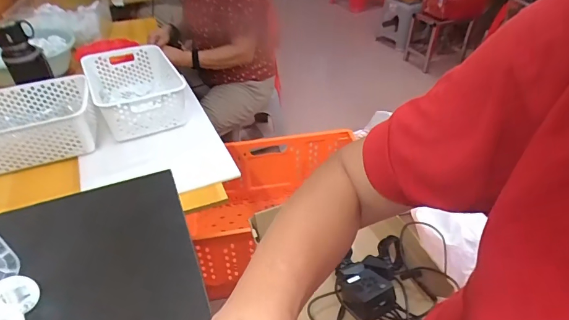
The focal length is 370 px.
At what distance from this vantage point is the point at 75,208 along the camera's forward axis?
391mm

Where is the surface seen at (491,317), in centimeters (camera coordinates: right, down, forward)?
(13.4, 10.1, 23.7)

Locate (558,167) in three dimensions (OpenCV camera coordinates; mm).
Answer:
(140, 4, 188)

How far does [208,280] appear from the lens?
1.08 metres

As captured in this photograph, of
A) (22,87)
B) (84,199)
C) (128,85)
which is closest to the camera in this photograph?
(84,199)

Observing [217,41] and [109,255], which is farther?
[217,41]

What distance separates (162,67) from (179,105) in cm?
26.6

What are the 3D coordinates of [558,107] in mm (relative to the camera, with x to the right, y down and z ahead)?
(137, -26, 183)

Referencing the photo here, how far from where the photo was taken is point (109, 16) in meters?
1.46

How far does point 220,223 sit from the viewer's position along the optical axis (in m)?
1.36

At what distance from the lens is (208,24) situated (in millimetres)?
1288

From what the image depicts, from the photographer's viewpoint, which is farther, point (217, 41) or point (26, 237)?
point (217, 41)

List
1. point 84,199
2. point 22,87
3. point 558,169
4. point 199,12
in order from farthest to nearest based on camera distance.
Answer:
point 199,12 → point 22,87 → point 84,199 → point 558,169

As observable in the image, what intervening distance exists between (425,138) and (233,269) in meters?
0.89

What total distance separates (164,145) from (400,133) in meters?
0.76

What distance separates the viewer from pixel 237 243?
0.99 metres

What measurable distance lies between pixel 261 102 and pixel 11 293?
1210mm

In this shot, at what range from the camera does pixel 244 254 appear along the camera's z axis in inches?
40.08

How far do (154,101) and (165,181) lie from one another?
1.696 ft

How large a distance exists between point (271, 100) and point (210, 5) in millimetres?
466

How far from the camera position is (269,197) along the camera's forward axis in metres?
1.46

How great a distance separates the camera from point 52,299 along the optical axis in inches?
12.35

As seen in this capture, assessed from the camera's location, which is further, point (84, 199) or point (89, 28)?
point (89, 28)
